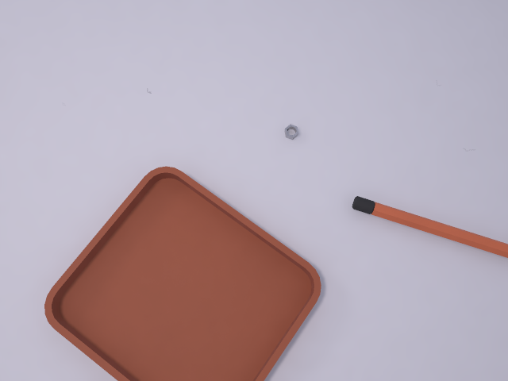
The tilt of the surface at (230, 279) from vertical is 90 degrees.
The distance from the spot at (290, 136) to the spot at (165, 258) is 12.8 centimetres.
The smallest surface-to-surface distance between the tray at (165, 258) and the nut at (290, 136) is 7.1 centimetres.
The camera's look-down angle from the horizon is 75 degrees.
